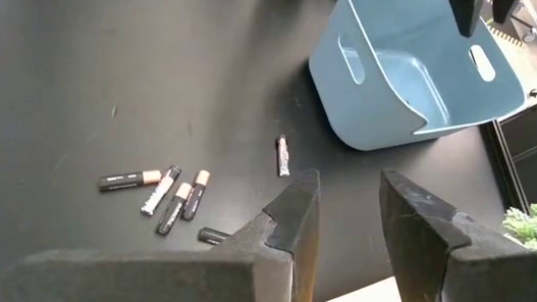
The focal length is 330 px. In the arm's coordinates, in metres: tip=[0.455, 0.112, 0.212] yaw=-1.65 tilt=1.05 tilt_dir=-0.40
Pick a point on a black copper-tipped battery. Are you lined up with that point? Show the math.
Black copper-tipped battery: pixel (202, 179)
Going straight down, the gripper lands at: (205, 282)
Error right in the picture ≈ -0.019 m
Error up in the picture ≈ 0.081 m
Picture right, in the arm's axes = (cos(yaw), sin(yaw)) = (cos(-1.65), sin(-1.65)) = (-0.079, -0.997)
Picture up, in the arm's axes = (-sin(yaw), cos(yaw)) = (0.997, -0.079)
Move = error right × picture right + error up × picture up = -0.019 × (-0.079, -0.997) + 0.081 × (0.997, -0.079) = (0.082, 0.013) m
Target = tip + move = (0.455, 0.112) + (0.082, 0.013) = (0.537, 0.125) m
Length of the move = √(0.082² + 0.013²) = 0.083 m
Lined up (within 0.02 m)? 0.083 ≥ 0.02, so no
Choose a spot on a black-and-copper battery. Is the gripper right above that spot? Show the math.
Black-and-copper battery: pixel (133, 179)
Going straight down, the gripper lands at: (205, 282)
Error right in the picture ≈ -0.071 m
Error up in the picture ≈ 0.069 m
Picture right, in the arm's axes = (cos(yaw), sin(yaw)) = (cos(-1.65), sin(-1.65)) = (-0.079, -0.997)
Picture up, in the arm's axes = (-sin(yaw), cos(yaw)) = (0.997, -0.079)
Move = error right × picture right + error up × picture up = -0.071 × (-0.079, -0.997) + 0.069 × (0.997, -0.079) = (0.074, 0.065) m
Target = tip + move = (0.455, 0.112) + (0.074, 0.065) = (0.529, 0.177) m
Length of the move = √(0.074² + 0.065²) = 0.098 m
Lined up (within 0.02 m)? 0.098 ≥ 0.02, so no
